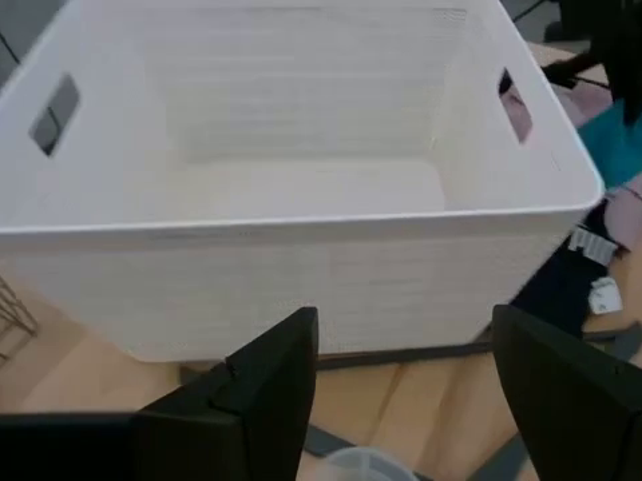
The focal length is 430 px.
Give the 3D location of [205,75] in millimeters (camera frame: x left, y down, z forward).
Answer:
(124, -179, 481)

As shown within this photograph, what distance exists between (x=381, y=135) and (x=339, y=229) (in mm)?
329

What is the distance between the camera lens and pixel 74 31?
37.8 cm

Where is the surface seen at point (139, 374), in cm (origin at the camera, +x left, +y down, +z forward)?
(16.3, 12.2, 40.5)

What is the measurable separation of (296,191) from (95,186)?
0.220 meters

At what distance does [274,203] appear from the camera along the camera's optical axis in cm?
52.4

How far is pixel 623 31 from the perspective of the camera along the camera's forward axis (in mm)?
341

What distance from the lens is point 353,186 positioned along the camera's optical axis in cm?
53.6

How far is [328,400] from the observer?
388 millimetres

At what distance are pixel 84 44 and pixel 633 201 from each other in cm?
57.4

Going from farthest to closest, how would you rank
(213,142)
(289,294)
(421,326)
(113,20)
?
(213,142), (113,20), (421,326), (289,294)

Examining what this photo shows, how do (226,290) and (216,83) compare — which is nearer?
(226,290)

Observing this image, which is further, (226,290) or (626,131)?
(626,131)

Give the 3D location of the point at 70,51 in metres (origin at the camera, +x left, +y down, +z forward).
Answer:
(0.202, -0.153, 0.369)

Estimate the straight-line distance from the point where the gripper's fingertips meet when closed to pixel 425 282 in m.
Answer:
0.191

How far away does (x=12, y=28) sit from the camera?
2.682 metres

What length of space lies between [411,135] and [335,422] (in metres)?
0.346

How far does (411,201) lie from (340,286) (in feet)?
0.840

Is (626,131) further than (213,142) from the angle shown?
No

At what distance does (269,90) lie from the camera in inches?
19.44

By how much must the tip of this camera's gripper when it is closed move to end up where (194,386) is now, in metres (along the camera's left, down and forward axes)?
(0.040, 0.002, -0.040)

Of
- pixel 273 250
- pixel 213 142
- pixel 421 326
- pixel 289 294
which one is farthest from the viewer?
pixel 213 142

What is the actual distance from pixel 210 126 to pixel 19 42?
2.762 meters

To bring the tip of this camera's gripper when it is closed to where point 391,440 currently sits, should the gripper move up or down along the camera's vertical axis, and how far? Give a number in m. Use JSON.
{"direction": "down", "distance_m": 0.151}

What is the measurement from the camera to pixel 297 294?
30.1 cm

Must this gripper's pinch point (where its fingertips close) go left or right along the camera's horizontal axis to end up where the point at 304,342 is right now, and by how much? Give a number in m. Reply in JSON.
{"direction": "left", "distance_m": 0.024}

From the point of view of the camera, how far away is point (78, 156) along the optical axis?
366 mm
